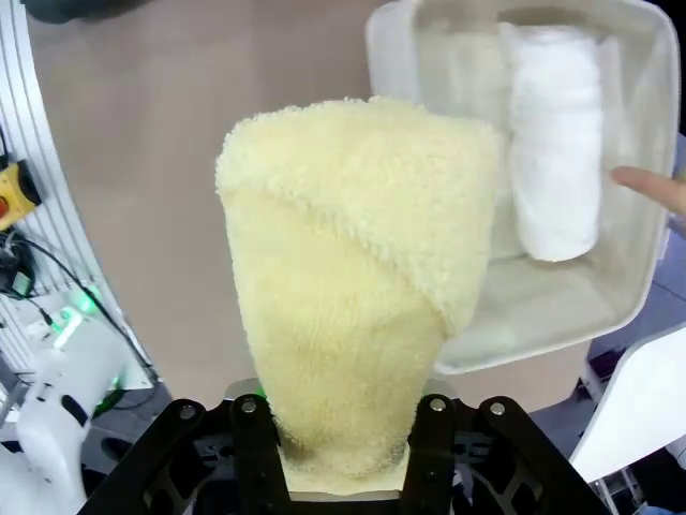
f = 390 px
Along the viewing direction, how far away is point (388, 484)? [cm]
Estimated at 11.0 cm.
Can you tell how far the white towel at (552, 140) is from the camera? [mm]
That's 255 mm.
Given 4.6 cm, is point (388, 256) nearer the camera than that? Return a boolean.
false
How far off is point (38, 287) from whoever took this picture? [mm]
It's roughly 522 mm from the lens.
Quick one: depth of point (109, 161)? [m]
I'd estimate 0.310 m.
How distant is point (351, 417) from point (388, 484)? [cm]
It comes to 3.2 cm.
